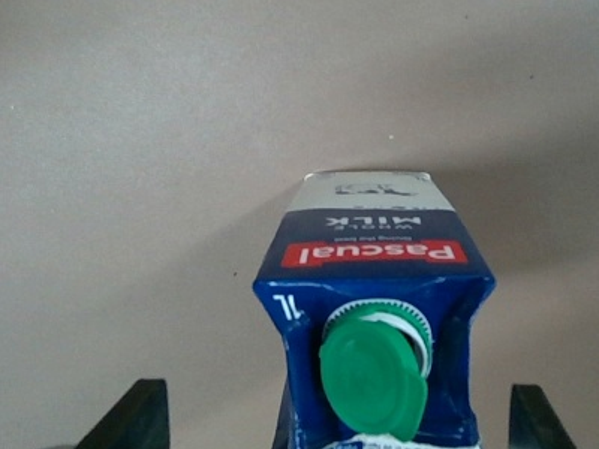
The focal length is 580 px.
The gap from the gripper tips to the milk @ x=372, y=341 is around 2.8 cm.
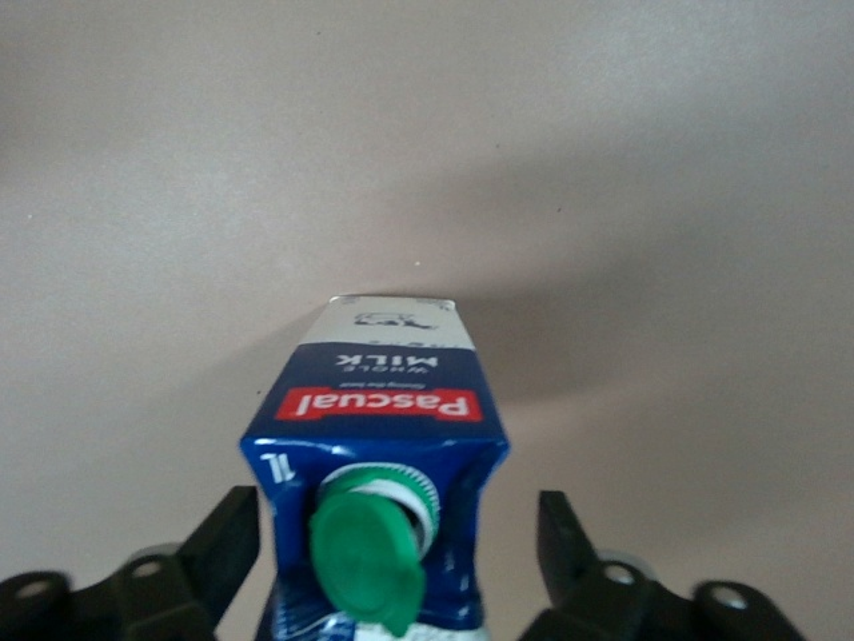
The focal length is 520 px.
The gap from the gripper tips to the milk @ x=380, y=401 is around 4.1 cm.
